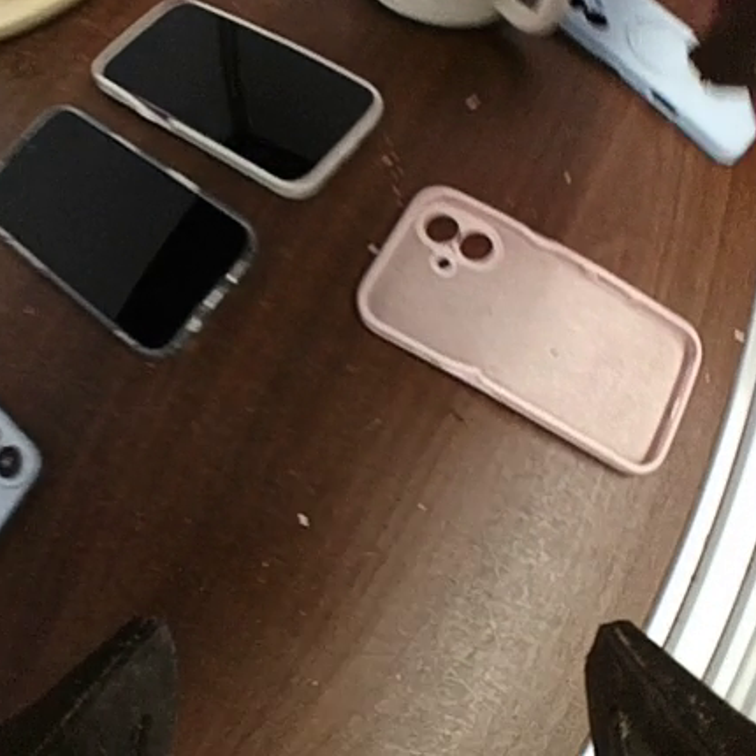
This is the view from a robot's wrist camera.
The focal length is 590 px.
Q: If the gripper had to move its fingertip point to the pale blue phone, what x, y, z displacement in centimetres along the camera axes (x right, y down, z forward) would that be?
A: (18.1, -21.8, 20.3)
